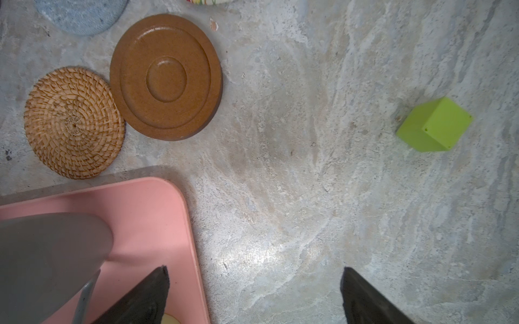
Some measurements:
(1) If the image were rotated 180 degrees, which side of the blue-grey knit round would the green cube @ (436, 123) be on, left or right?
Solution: left
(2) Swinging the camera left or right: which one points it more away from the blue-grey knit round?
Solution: right
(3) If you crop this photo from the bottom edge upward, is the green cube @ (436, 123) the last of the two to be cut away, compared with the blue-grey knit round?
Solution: no
